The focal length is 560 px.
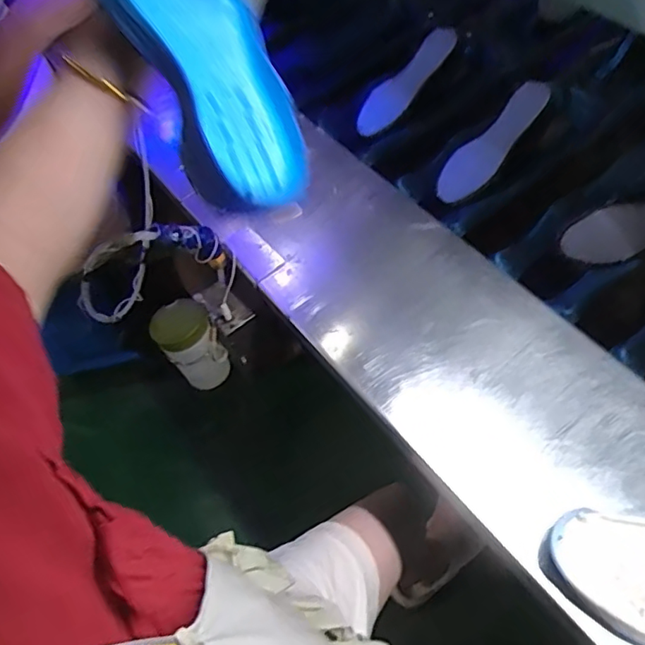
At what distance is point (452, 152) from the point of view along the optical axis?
2.747ft

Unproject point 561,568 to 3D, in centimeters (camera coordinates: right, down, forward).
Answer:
(21.1, 21.7, 49.7)

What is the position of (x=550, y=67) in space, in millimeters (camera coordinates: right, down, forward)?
(384, -431, 951)

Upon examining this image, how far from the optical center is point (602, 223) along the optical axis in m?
0.719

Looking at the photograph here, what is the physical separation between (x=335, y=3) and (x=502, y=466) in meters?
0.925

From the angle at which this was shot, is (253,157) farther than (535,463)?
No

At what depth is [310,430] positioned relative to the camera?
4.416 feet

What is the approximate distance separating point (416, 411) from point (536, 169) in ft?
1.465

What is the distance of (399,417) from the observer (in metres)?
0.611

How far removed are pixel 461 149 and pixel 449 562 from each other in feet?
2.541

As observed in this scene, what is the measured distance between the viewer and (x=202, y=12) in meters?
0.370

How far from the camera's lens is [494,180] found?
80.7 cm

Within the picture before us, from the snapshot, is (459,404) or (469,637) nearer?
(459,404)

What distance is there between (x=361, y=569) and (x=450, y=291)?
345mm

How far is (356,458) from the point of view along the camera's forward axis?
1350 mm

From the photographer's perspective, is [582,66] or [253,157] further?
[582,66]

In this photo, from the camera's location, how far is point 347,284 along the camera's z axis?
71.7cm

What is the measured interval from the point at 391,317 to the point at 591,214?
0.957 feet

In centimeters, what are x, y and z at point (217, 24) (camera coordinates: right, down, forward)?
(-7.0, -19.8, 37.4)

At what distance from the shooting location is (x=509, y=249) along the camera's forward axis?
0.765 m

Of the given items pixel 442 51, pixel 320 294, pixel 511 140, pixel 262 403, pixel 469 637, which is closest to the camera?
pixel 320 294

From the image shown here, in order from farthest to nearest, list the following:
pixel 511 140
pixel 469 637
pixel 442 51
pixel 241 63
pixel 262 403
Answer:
pixel 262 403 > pixel 469 637 > pixel 442 51 > pixel 511 140 > pixel 241 63

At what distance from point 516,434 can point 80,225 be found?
0.457m
